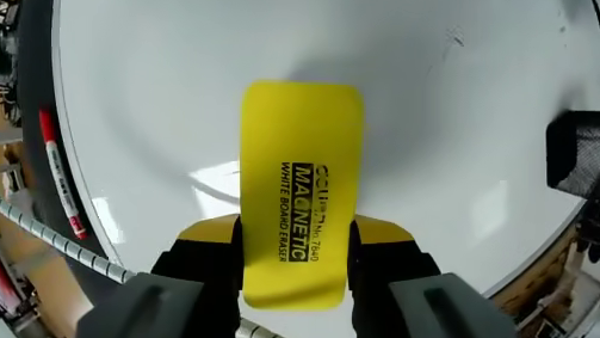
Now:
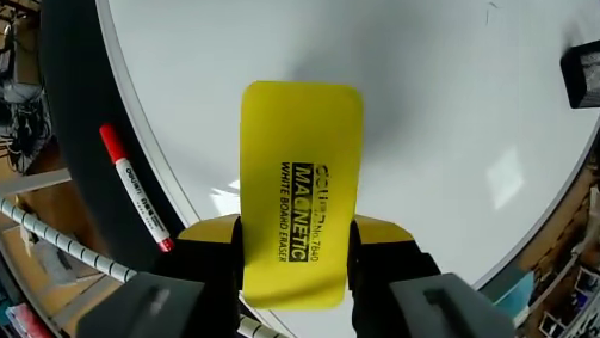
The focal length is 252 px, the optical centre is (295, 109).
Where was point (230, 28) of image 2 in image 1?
[128, 42]
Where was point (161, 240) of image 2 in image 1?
[70, 216]
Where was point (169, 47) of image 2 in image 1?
[87, 52]
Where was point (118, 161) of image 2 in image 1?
[48, 143]
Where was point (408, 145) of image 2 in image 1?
hidden
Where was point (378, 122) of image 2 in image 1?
hidden
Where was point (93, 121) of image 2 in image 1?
[38, 103]
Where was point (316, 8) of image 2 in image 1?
[202, 29]
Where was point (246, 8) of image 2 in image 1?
[143, 23]
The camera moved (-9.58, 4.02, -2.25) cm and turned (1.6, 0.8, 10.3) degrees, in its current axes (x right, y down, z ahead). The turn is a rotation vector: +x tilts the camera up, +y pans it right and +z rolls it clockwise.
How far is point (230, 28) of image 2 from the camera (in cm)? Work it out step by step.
In image 1: (128, 42)
Lens distortion: too large to triangulate
Estimated depth ~ 19.1 cm
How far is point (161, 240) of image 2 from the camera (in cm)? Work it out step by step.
In image 1: (70, 216)
Lens distortion: too large to triangulate
Estimated depth ~ 17.9 cm
